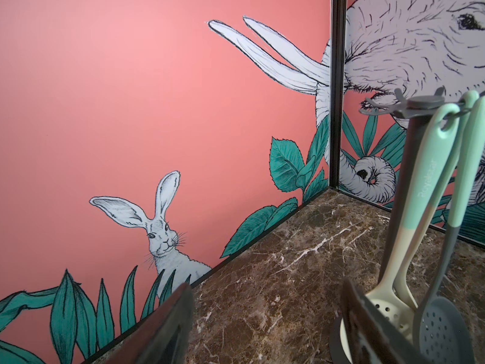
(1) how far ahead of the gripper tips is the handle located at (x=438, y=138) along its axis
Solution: around 3 inches
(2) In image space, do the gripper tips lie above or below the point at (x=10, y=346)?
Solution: above
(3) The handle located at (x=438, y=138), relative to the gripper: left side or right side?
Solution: right
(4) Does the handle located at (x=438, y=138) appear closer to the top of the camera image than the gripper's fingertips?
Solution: yes
